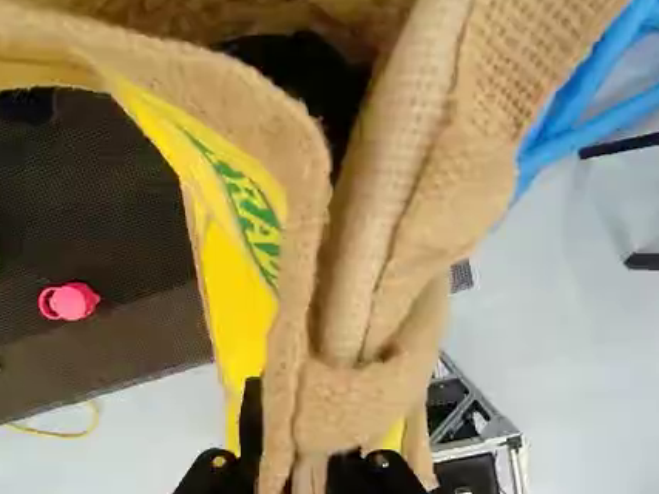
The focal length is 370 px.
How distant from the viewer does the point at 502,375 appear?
3.883ft

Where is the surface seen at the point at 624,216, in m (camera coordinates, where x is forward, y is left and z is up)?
(1.155, -0.838, 0.079)

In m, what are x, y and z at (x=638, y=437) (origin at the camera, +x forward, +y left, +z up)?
(1.214, -1.015, -0.627)

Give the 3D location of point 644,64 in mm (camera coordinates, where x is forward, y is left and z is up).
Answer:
(1128, -835, 479)

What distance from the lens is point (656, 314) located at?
1.181 m

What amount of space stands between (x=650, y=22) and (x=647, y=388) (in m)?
1.021

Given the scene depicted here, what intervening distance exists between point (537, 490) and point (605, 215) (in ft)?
3.026

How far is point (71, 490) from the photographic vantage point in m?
1.158

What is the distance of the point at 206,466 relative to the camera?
109 millimetres

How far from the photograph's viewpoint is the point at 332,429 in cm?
11.5

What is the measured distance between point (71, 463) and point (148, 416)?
0.364 meters

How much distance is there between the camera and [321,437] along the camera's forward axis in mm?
115

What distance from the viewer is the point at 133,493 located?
1169mm

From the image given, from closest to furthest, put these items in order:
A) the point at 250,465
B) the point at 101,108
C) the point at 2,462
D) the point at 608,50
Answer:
the point at 250,465 < the point at 101,108 < the point at 608,50 < the point at 2,462

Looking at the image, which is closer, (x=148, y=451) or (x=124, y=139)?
(x=124, y=139)

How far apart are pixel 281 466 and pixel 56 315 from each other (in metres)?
0.515

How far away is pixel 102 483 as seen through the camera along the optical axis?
116.1 centimetres

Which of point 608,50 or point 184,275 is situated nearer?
point 184,275

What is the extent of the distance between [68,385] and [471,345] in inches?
42.38

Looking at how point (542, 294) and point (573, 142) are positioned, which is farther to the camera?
point (542, 294)

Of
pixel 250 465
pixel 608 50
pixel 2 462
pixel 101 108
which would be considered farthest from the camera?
pixel 2 462

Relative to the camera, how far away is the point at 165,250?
18.95 inches

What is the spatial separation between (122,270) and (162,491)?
113.6 centimetres
